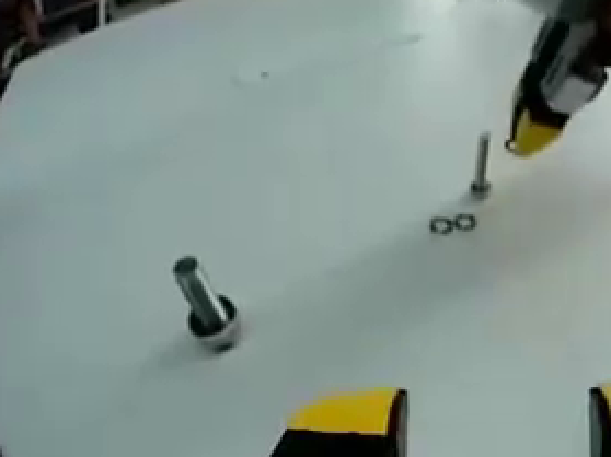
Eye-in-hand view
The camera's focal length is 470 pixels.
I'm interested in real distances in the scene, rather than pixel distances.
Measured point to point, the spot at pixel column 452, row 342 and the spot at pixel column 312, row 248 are 134 mm apart.
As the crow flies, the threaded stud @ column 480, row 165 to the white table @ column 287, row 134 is 215 mm.
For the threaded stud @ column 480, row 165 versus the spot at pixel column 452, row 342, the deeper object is the threaded stud @ column 480, row 165.
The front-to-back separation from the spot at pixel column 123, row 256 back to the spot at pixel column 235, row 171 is 61 mm.
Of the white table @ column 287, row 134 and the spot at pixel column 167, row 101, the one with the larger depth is the spot at pixel column 167, row 101.
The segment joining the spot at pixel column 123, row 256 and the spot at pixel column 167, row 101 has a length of 283 mm.
